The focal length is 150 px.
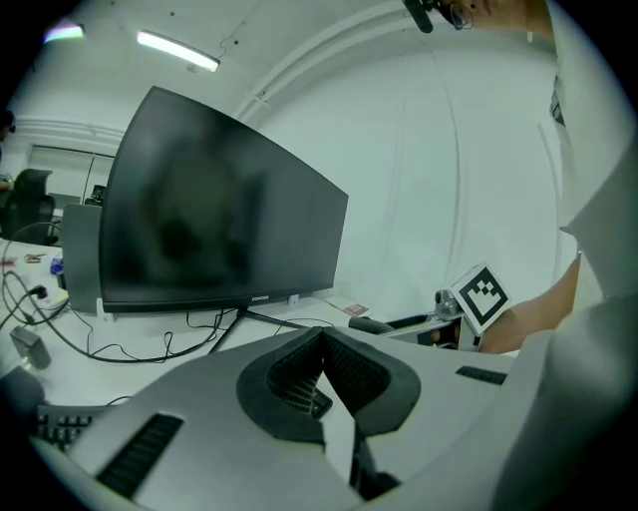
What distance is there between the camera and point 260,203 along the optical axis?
0.284 meters

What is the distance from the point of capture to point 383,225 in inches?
27.66

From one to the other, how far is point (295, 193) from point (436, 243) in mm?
591

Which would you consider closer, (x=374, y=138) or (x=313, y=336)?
(x=313, y=336)

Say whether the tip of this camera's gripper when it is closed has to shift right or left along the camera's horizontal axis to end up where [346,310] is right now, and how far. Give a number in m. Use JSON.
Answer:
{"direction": "right", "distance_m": 0.104}

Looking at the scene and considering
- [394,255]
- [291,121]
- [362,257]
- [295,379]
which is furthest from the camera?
[291,121]

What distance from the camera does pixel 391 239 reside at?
67.1 centimetres

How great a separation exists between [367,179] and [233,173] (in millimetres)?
748

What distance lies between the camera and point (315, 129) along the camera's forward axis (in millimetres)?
1106

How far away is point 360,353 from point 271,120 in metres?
2.842

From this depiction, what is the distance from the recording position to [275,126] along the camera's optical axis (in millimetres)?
1642

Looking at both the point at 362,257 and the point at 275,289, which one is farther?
the point at 362,257

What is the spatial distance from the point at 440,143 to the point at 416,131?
0.518 feet

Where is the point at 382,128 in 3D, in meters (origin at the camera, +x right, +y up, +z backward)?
(0.383, 0.781, -0.725)

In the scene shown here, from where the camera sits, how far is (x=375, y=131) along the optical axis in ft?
2.478

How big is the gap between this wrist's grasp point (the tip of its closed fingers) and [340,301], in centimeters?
61.5

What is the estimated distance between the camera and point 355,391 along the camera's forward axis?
6.4cm

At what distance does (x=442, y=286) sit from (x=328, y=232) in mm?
515

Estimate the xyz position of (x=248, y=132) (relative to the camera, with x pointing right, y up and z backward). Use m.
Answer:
(-0.135, 0.233, -0.223)

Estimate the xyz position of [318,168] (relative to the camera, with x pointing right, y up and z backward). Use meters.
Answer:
(-0.011, 0.646, -1.027)

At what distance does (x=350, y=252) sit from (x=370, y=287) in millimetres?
217

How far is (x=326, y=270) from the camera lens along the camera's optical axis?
518mm

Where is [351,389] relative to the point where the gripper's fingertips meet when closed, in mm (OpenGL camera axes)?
(10, -23, 43)

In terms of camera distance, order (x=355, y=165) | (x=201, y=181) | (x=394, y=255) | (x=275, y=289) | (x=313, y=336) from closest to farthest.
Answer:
(x=313, y=336) < (x=201, y=181) < (x=275, y=289) < (x=394, y=255) < (x=355, y=165)

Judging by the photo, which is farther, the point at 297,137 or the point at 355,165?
the point at 297,137

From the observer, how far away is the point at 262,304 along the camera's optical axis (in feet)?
1.620

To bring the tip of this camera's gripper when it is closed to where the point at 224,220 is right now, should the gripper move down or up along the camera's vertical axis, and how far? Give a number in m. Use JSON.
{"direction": "up", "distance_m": 0.115}
